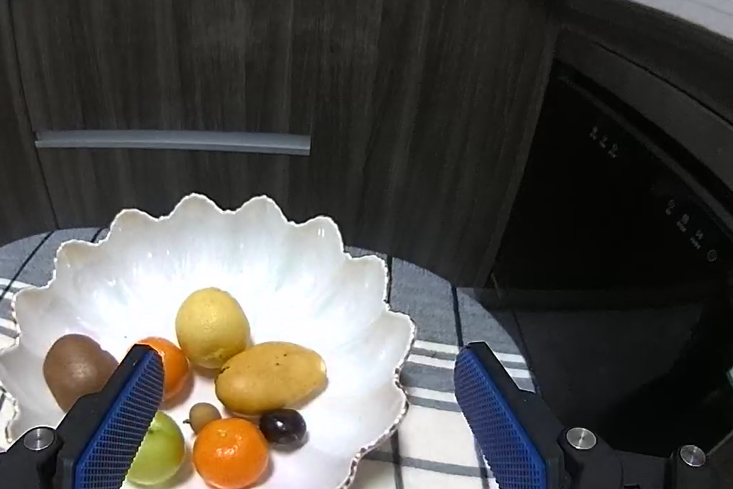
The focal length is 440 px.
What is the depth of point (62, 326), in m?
0.299
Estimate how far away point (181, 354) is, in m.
0.285
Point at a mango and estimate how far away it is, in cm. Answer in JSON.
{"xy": [272, 376], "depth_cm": 27.0}
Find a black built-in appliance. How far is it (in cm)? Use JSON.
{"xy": [657, 273], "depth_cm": 36.9}
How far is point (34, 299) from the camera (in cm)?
28.5
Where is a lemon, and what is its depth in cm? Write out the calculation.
Pixel: (211, 326)
Edge pixels: (182, 350), (239, 305)
Apparent size = √((239 - 182)² + (350 - 305)²) = 73 px
Real size ≈ 5.1 cm
Distance from the camera = focal length · real size / apparent size = 440 · 5.1 / 73 = 30.7 cm
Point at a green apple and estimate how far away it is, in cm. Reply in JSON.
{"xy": [162, 452], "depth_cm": 21.9}
